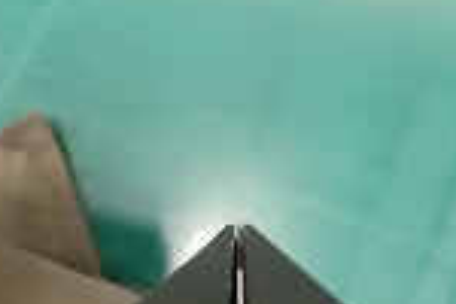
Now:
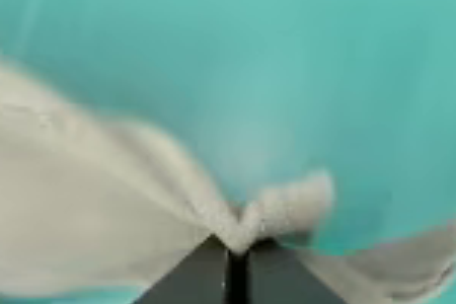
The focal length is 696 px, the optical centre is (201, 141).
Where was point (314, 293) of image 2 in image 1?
on the gripper
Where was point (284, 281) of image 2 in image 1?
on the gripper
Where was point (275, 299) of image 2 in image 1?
on the gripper
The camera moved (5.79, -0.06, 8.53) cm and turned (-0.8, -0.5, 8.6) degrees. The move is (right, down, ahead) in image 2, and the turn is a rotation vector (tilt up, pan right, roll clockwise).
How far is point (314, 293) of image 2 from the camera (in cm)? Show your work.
Match in image 1: it moves with the camera, so can't triangulate
Estimated depth ≈ 13.0 cm
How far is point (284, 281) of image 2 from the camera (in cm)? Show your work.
Match in image 1: it moves with the camera, so can't triangulate
Estimated depth ≈ 13.7 cm
